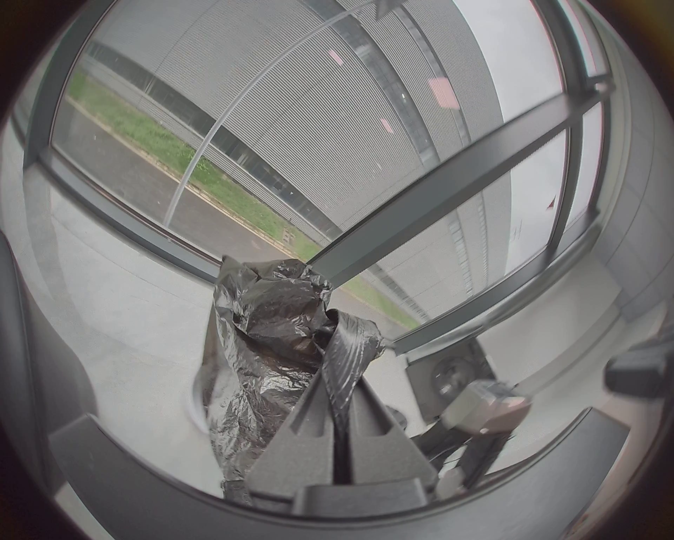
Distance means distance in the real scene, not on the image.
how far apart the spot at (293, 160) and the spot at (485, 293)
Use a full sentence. The estimated distance from the spot at (485, 293) to the spot at (293, 160) is 68.3 inches.
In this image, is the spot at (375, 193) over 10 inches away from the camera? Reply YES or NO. YES
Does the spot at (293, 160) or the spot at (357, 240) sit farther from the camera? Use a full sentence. Depth comparison of the spot at (293, 160) and the spot at (357, 240): the farther is the spot at (357, 240).
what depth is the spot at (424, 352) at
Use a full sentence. Looking through the camera, the spot at (424, 352) is about 68.1 inches away.
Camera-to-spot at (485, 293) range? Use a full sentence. The range from the camera to the spot at (485, 293) is 51.9 inches.
